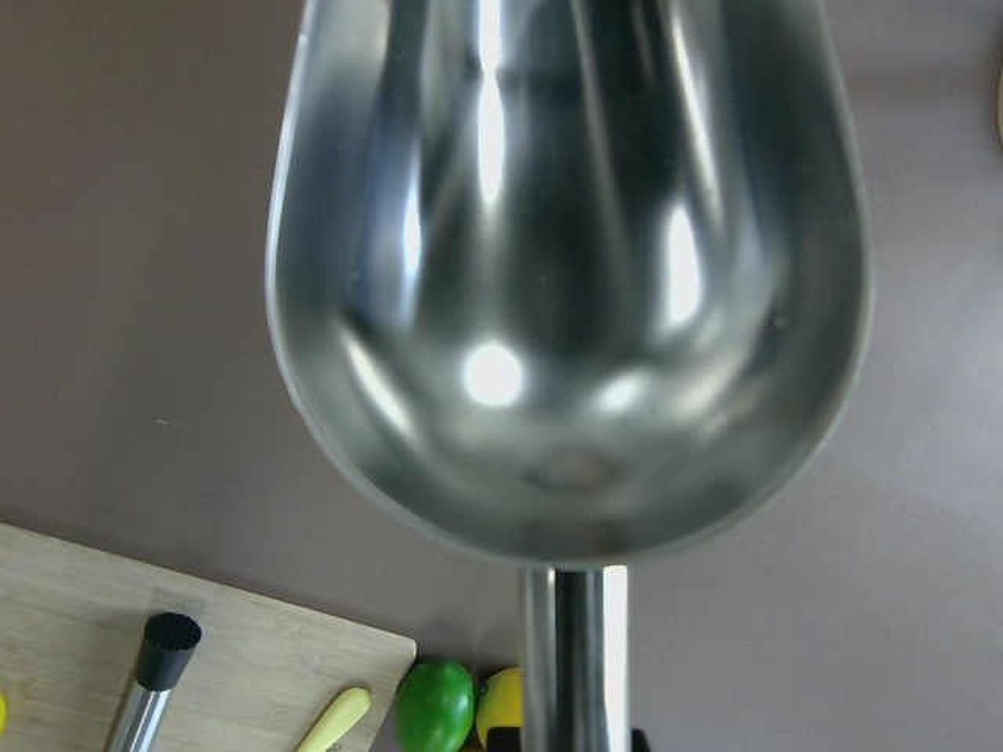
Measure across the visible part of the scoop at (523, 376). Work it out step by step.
Physical size ≈ 9.9 cm
Edge pixels: (284, 376), (851, 376)
Size in pixels = 851 - 284 = 567 px
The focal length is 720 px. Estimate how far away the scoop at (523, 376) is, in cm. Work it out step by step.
Depth = focal length · physical size / size in pixels = 720 · 9.9 / 567 = 12.6 cm
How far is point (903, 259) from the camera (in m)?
0.464
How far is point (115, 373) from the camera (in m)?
0.403
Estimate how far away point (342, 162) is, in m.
0.112
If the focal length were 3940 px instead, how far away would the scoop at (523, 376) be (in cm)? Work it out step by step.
Depth = focal length · physical size / size in pixels = 3940 · 9.9 / 567 = 68.8 cm
